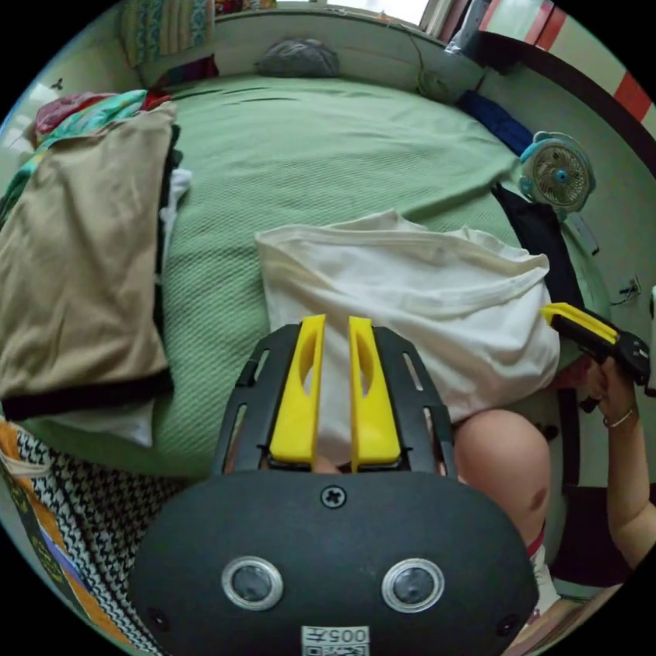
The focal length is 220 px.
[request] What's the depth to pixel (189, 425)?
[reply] 0.227 m
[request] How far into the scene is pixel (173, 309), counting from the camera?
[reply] 0.257 m
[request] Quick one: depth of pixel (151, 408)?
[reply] 0.211 m
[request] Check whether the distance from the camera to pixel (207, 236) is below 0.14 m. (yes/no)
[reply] no
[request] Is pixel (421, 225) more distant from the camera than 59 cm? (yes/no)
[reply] no
